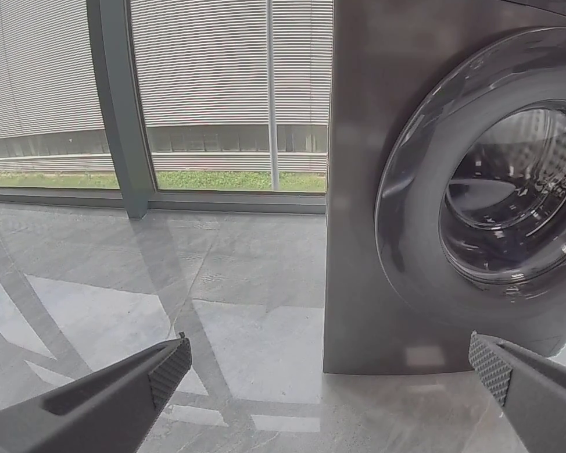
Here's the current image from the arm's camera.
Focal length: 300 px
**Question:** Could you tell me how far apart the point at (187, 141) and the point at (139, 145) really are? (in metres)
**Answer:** roughly 0.200 m

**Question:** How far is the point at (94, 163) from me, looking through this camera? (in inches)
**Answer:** roughly 50.0 in

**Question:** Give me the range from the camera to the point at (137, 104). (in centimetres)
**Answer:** roughly 108.8 cm

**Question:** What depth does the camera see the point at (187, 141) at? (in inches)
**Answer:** roughly 46.3 in

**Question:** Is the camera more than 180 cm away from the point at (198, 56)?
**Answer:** no

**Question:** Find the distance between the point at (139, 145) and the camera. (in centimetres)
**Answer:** roughly 115.3 cm

